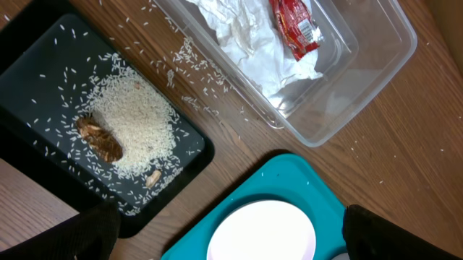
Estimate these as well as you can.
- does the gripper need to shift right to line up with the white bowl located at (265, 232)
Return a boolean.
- True
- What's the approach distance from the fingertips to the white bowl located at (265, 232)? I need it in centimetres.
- 21.0 centimetres.
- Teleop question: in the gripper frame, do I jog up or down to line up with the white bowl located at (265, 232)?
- Down.
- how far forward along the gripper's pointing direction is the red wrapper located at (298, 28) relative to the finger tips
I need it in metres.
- 0.281 metres.
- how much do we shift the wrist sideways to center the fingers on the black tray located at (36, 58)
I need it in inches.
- 9.5 inches left.
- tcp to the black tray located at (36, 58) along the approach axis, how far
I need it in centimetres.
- 22.5 centimetres.
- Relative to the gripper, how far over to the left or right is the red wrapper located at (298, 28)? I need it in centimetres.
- 9.0 centimetres right.
